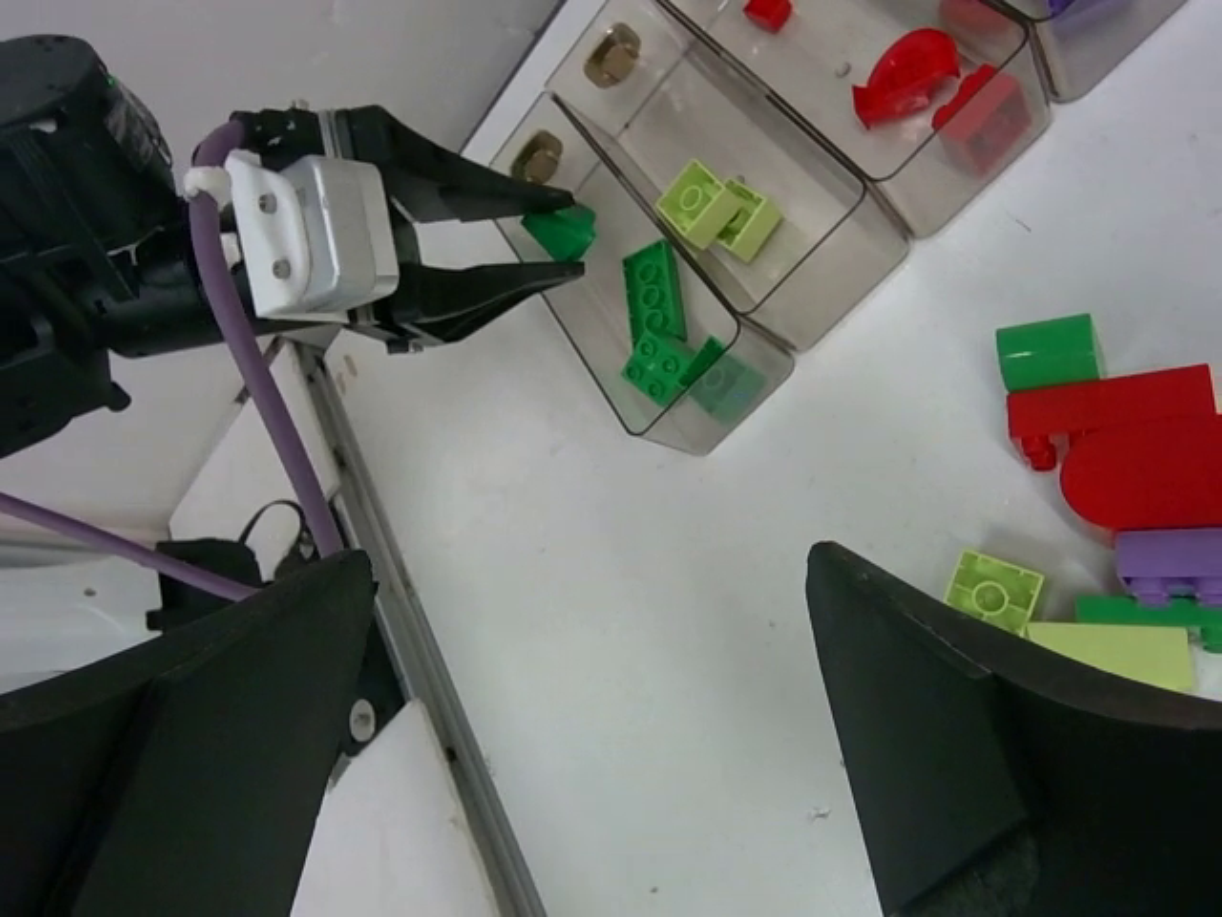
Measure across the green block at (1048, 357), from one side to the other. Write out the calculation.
Real size ≈ 2.4 cm
Edges: (1043, 322), (1053, 384)
Size in pixels = √((1053 - 1043)² + (384 - 322)²) = 63 px
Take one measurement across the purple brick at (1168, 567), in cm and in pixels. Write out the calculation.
Real size ≈ 2.3 cm
Edges: (1168, 530), (1168, 600)
Size in pixels = 600 - 530 = 70 px
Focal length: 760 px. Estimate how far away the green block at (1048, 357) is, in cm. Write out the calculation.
Distance from the camera = focal length × real size / size in pixels = 760 × 2.4 / 63 = 29.0 cm
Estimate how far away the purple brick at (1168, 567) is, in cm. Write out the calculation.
Distance from the camera = focal length × real size / size in pixels = 760 × 2.3 / 70 = 25.0 cm
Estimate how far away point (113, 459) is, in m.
0.76
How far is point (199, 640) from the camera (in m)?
0.10
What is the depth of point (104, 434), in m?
0.74
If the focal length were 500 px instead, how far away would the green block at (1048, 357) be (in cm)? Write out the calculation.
Distance from the camera = focal length × real size / size in pixels = 500 × 2.4 / 63 = 19.0 cm
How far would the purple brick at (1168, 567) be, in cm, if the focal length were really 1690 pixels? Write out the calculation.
Distance from the camera = focal length × real size / size in pixels = 1690 × 2.3 / 70 = 55.5 cm
